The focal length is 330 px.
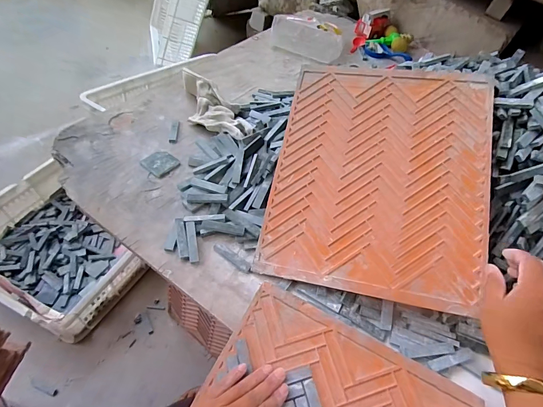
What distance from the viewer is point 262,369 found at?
38.2 centimetres

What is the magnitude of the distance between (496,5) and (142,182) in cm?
92.8

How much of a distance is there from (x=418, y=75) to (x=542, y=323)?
37.0 centimetres

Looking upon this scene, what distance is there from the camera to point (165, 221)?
0.485 meters

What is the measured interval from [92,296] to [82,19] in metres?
1.265

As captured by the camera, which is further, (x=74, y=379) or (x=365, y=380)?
(x=74, y=379)

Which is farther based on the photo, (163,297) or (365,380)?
(163,297)

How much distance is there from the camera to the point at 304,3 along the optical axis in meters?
1.085

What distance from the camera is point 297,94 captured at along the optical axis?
53.0cm

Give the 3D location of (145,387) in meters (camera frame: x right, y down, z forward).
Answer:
(-0.288, 0.422, 0.758)

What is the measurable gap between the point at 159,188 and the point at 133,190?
0.039 meters

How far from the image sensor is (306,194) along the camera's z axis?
481 mm

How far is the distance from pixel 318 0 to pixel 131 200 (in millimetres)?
940

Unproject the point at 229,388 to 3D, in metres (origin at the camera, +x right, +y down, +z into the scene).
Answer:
(-0.045, 0.201, 0.357)

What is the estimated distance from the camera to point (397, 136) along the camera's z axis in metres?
0.477

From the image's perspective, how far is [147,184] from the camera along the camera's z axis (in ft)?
1.693

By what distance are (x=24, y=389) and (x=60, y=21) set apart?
4.454ft

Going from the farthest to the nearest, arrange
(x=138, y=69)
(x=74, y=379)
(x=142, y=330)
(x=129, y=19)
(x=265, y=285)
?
(x=129, y=19) > (x=138, y=69) > (x=142, y=330) > (x=74, y=379) > (x=265, y=285)

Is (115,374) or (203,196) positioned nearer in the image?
(203,196)

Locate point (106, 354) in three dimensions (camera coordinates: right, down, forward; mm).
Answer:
(-379, 348, 762)

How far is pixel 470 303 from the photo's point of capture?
38.4cm

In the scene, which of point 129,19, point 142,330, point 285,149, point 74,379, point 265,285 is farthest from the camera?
point 129,19

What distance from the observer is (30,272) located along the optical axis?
2.439 ft
